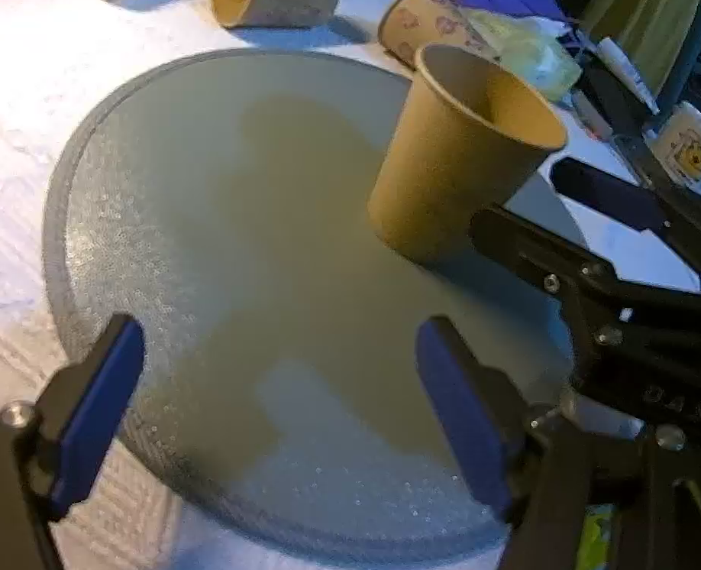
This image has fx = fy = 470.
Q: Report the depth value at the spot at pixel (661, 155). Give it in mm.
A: It's about 466 millimeters away.
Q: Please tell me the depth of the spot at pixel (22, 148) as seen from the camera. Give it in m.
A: Looks like 0.167 meters.
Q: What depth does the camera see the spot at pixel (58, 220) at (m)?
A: 0.157 meters from the camera.
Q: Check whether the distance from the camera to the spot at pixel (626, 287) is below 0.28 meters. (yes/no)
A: yes
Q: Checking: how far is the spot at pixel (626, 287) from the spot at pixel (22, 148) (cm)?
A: roughly 24.1 centimeters
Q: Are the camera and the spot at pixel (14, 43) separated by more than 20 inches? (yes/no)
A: no
